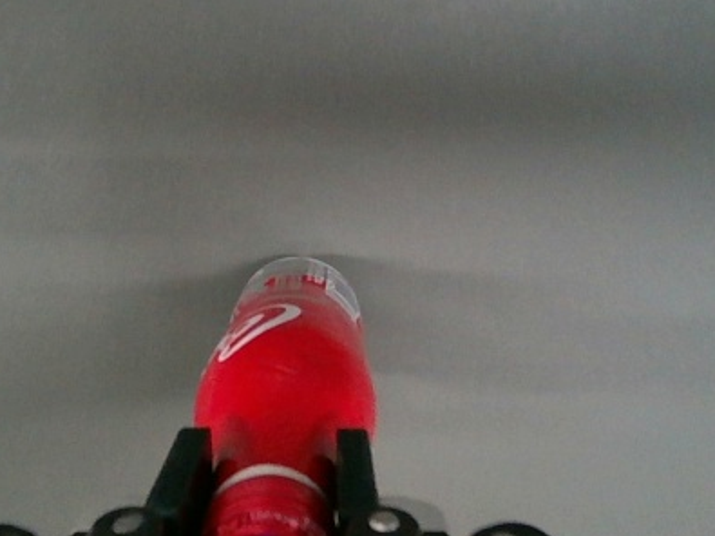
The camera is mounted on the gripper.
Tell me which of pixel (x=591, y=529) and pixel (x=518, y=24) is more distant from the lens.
pixel (x=591, y=529)
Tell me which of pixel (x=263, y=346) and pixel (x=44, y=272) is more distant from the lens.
pixel (x=44, y=272)
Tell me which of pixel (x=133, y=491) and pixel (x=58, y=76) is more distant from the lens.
pixel (x=133, y=491)
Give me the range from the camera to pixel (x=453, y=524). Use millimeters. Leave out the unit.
348
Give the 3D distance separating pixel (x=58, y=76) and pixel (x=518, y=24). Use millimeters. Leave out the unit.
197
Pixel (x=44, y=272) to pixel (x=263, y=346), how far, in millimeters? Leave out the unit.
172
